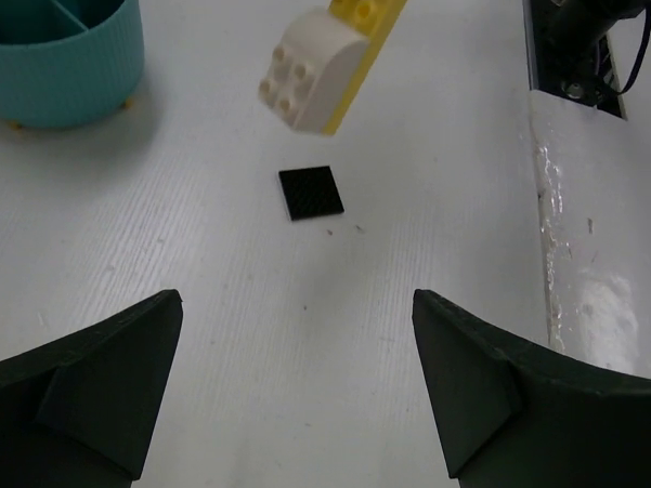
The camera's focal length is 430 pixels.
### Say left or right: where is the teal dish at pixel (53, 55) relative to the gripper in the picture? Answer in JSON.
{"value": "left"}

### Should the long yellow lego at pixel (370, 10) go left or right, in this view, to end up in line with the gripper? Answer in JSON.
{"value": "left"}

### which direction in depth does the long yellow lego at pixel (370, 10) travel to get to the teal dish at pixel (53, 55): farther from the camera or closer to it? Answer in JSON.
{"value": "farther"}

